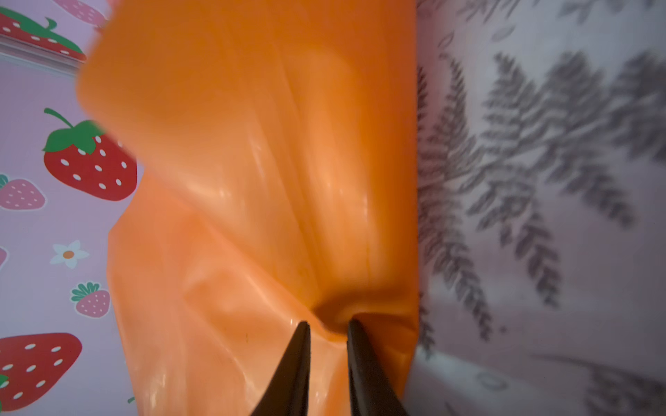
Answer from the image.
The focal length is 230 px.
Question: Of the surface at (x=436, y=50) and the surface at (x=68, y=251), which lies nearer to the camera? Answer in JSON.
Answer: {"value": "surface at (x=436, y=50)"}

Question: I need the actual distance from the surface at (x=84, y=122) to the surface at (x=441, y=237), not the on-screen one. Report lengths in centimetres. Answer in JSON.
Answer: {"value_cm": 82.4}

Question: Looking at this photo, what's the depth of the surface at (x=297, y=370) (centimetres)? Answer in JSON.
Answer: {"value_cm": 6.9}

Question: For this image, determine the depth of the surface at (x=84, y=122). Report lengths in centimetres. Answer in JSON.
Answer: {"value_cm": 56.8}

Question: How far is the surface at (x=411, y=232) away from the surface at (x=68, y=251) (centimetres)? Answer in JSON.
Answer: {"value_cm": 83.0}

